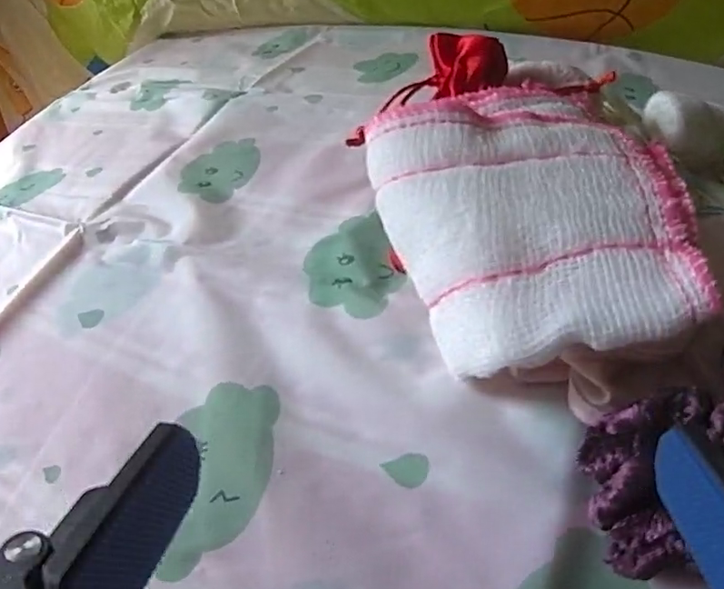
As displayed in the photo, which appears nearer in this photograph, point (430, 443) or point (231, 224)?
point (430, 443)

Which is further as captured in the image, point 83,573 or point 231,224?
point 231,224

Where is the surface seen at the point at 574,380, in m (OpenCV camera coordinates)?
(0.065, 0.027, 0.162)

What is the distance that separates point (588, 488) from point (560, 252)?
7.0cm

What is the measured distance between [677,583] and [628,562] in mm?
25

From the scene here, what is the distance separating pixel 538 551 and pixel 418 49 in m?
0.393

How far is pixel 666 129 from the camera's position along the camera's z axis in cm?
24.4

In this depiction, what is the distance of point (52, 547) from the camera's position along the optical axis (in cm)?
7.1

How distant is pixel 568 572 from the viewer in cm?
12.9

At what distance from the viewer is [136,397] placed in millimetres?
188

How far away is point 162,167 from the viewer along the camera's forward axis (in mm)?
308

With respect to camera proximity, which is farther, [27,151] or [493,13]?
[493,13]

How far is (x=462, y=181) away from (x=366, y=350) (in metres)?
0.067

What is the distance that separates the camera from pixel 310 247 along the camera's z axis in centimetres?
24.0

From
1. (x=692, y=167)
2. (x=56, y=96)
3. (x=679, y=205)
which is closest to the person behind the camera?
(x=679, y=205)

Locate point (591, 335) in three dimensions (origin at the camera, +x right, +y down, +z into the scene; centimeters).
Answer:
(6.0, 1.1, 13.6)

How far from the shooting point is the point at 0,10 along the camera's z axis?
0.569 meters

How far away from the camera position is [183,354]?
0.659 ft

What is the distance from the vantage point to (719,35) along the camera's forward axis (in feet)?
1.142

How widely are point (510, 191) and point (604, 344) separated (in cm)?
5.8

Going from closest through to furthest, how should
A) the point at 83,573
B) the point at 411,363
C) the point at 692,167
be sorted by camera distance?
1. the point at 83,573
2. the point at 411,363
3. the point at 692,167

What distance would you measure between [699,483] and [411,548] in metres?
0.082

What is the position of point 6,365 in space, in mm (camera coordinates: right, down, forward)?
(-154, 32, 203)
